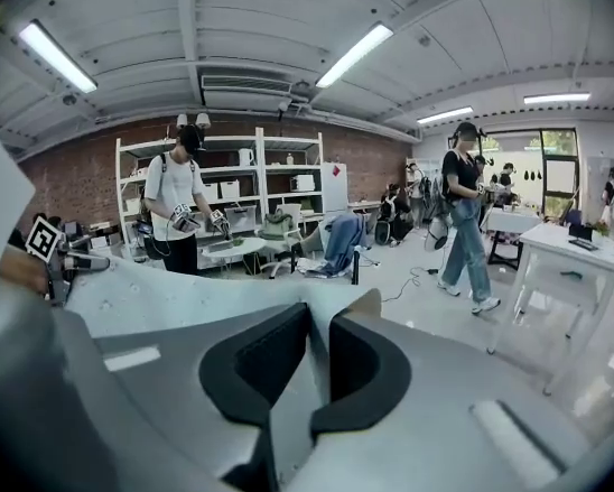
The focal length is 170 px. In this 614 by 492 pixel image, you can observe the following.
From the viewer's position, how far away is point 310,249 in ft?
4.681

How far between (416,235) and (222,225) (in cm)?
374.8

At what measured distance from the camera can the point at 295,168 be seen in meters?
2.465

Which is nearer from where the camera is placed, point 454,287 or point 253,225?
point 454,287

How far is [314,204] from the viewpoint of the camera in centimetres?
287.7

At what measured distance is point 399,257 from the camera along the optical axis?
244.1 centimetres

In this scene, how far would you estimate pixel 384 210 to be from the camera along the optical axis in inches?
112.89

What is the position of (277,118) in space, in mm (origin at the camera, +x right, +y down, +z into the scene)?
(-582, -2382, 2640)

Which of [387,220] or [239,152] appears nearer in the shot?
[239,152]

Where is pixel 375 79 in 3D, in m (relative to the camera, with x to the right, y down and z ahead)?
(1.121, -2.687, 1.856)

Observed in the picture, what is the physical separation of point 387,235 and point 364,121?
251.9 cm

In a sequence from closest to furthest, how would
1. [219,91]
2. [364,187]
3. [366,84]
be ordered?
[219,91] < [366,84] < [364,187]

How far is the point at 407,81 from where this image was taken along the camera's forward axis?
177.2 centimetres

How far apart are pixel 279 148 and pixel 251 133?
1.893 ft

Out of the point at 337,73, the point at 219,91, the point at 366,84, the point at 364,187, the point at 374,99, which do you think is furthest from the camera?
the point at 364,187

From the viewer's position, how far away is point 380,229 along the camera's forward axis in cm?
298.9

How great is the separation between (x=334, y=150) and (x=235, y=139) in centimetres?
218.0

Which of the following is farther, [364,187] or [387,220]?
[364,187]

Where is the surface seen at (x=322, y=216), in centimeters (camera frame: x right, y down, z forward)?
(25.0, -48.1, 276.2)

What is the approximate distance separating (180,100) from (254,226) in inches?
102.96

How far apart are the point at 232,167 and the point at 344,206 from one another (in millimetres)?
1999

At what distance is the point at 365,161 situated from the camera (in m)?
3.748

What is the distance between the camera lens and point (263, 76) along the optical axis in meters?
1.708
